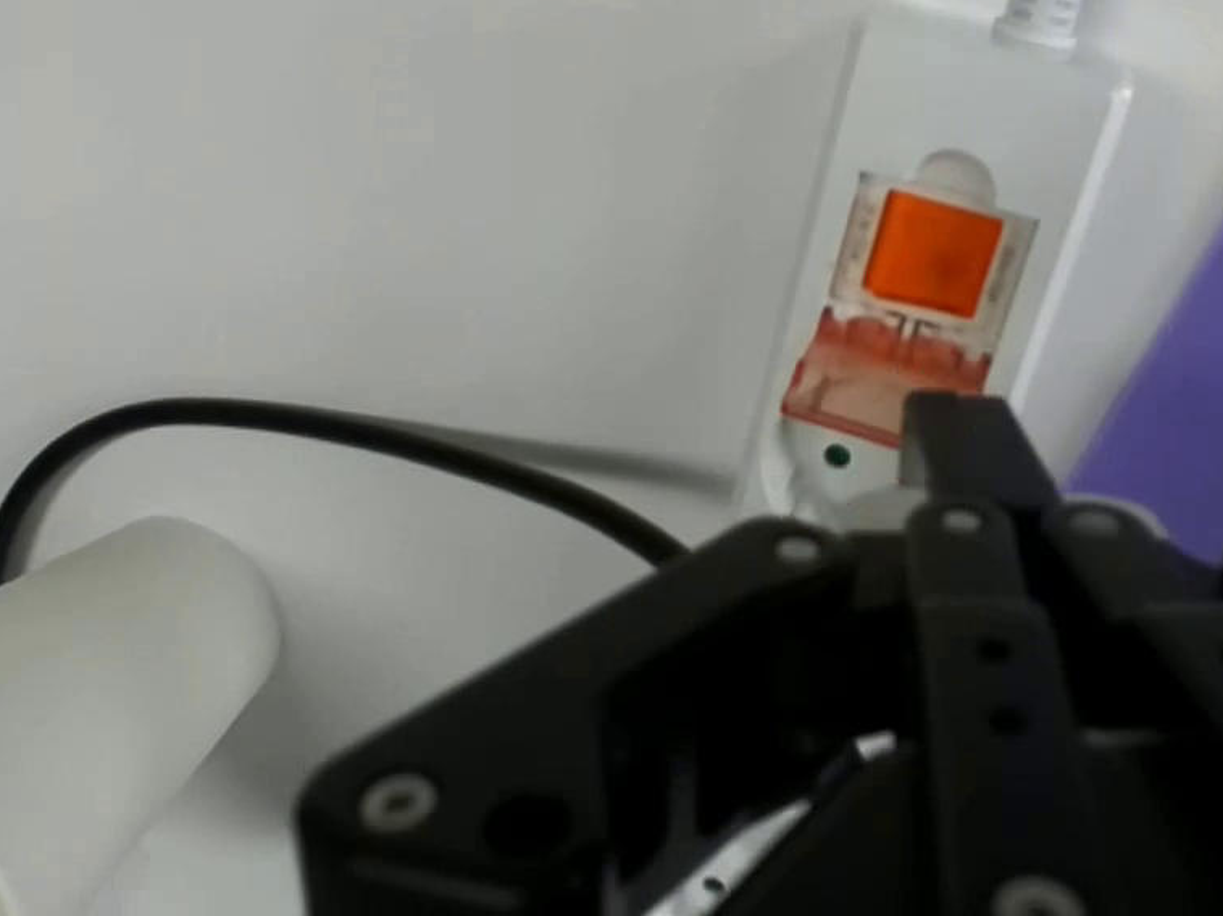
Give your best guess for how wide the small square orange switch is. 21 mm
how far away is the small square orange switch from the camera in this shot 216 mm
